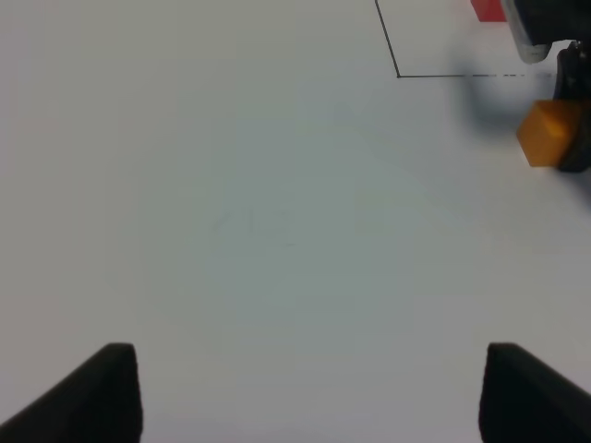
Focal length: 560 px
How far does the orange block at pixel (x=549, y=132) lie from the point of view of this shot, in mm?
461 millimetres

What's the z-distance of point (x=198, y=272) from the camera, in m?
0.388 metres

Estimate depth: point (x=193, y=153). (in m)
0.460 metres

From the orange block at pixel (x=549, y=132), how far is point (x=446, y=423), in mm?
258 millimetres

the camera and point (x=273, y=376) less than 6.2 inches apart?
no

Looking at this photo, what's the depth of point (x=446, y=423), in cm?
33.5 centimetres

